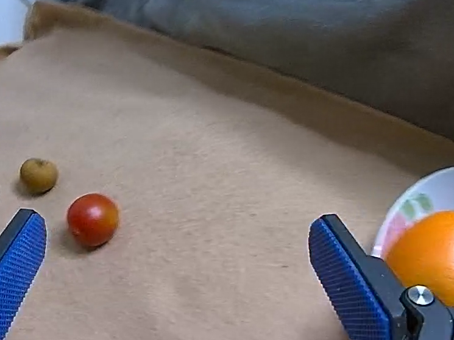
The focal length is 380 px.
**Looking at the picture, what's the actual width of the red cherry tomato? Answer in m.**
0.031

**distance from camera to the floral white plate? Answer in m.**
0.185

